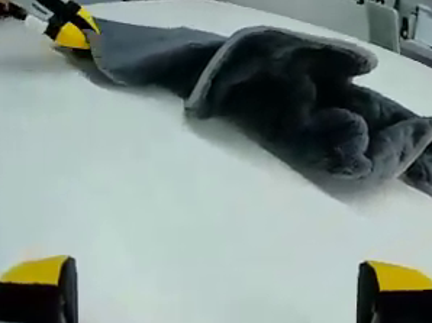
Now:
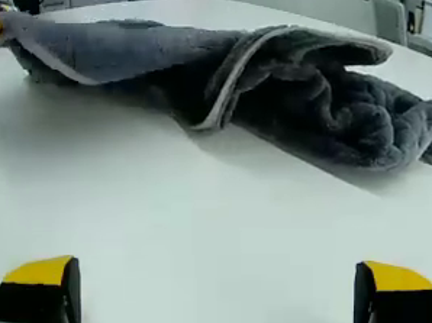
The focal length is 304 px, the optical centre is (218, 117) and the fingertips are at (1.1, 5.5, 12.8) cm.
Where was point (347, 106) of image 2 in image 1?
[324, 109]
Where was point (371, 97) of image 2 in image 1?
[362, 108]
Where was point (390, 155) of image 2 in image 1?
[357, 164]
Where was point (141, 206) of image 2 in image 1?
[132, 205]
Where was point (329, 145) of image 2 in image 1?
[313, 153]
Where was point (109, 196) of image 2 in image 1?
[101, 194]
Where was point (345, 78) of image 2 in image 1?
[343, 89]
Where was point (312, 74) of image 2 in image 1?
[303, 80]
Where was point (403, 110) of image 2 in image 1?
[392, 124]
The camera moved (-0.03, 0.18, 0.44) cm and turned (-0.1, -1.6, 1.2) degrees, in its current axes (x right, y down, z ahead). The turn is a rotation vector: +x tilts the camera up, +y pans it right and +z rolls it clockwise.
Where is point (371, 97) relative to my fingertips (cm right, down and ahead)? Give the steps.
In image 1: (362, 108)
Lens distortion: too large to triangulate
Estimated depth ≈ 25.3 cm
Right of the camera ≈ 14.0 cm
Down from the camera ≈ -1.8 cm
From the fingertips = (right, down, depth) − fingertips = (14.0, -1.8, 25.3) − (1.1, 5.5, 12.8) = (12.9, -7.3, 12.5) cm
Would the fingertips close on that exact spot? no
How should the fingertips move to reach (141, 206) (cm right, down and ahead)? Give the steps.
In image 1: (132, 205)
Lens distortion: small
Without the rotation = (132, 205) rotated by (0.1, 1.6, -1.2) degrees = (143, 205)
Parallax in x = 143 − 141 = 2 px, too small to triangulate
Estimated depth ≈ 17.8 cm
Right of the camera ≈ -4.8 cm
Down from the camera ≈ 5.5 cm
From the fingertips = (right, down, depth) − fingertips = (-4.8, 5.5, 17.8) − (1.1, 5.5, 12.8) = (-5.9, 0.0, 5.0) cm
Would the fingertips close on that exact spot? no
